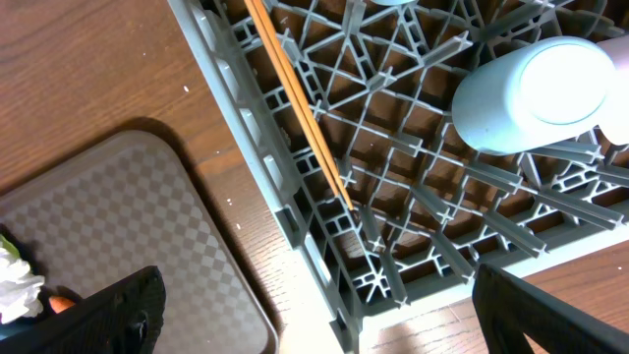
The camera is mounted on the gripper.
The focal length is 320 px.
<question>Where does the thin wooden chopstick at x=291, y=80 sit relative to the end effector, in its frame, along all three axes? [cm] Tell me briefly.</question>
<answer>1.9 centimetres left, 3.1 centimetres up and 21.8 centimetres forward, gripper frame.</answer>
